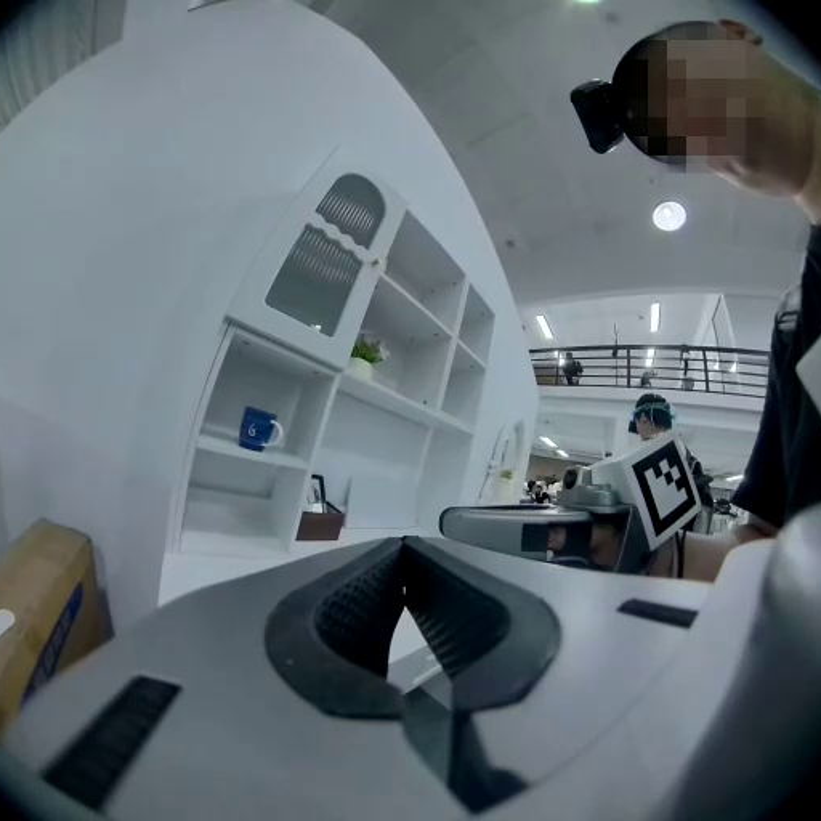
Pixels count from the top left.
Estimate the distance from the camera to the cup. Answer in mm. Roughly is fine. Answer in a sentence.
The cup appears at a camera distance of 495 mm.
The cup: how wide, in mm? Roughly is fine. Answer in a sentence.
The cup is approximately 91 mm in width.
